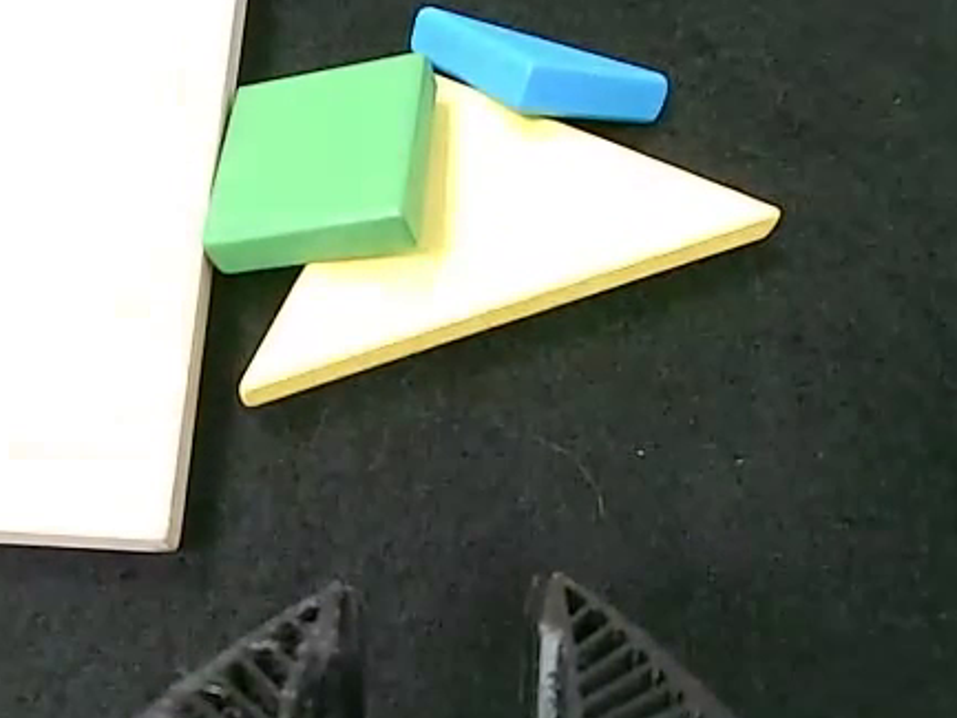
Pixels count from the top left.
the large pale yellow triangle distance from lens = 175 mm.
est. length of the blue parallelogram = 48 mm.
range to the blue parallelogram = 173 mm.
